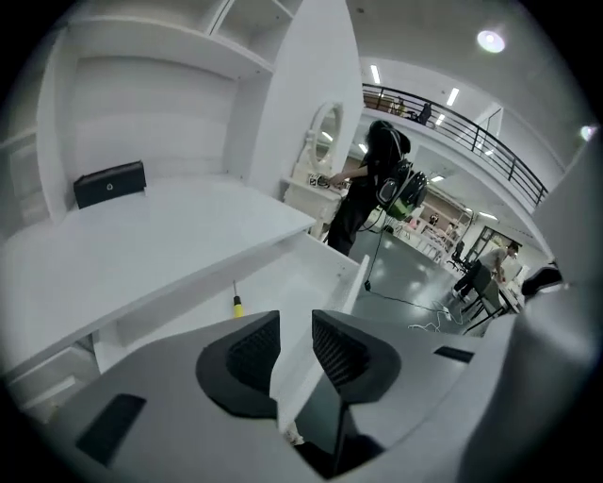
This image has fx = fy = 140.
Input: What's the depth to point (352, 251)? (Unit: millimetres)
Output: 1981 mm
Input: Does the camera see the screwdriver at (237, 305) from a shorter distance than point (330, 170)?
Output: yes
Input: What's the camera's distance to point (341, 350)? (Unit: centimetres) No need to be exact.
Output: 7 cm
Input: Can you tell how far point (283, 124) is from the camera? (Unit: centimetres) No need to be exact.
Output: 78 cm
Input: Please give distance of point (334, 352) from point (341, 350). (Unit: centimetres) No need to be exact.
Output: 1 cm
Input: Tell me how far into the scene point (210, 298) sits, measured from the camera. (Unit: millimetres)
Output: 269 mm
